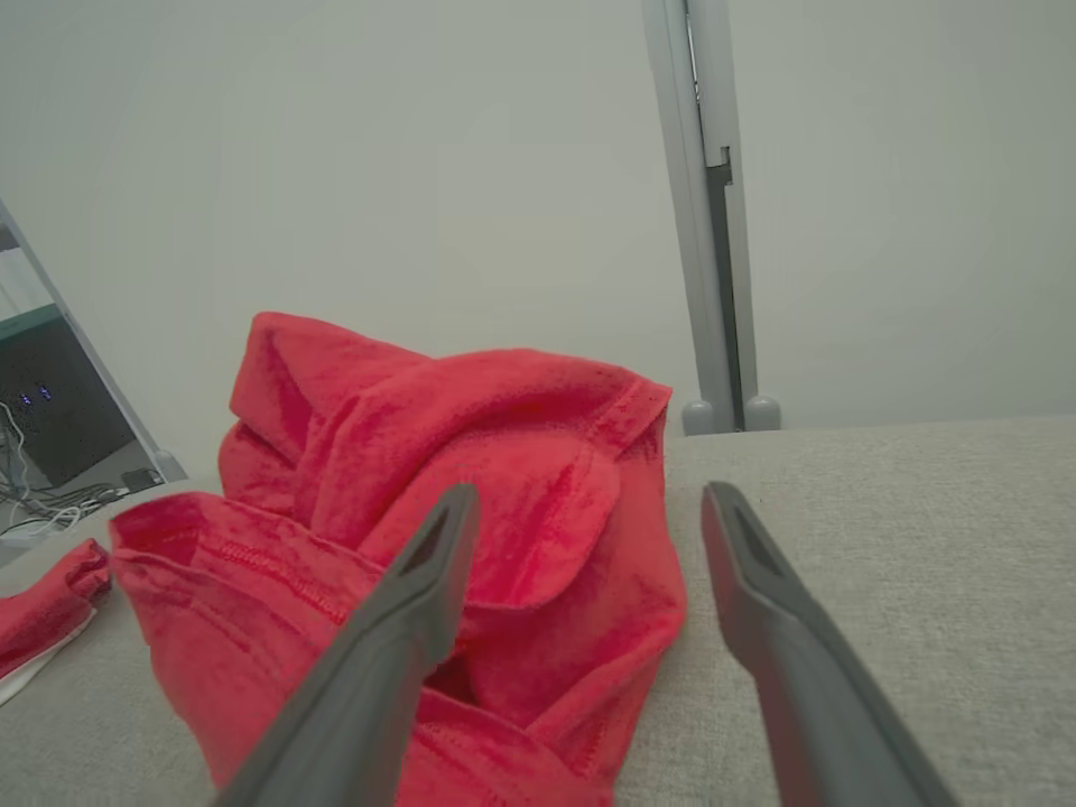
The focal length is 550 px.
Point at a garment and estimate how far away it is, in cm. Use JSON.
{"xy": [379, 424], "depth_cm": 15.7}
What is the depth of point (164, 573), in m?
0.162
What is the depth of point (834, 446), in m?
0.298
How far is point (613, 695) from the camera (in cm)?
15.6
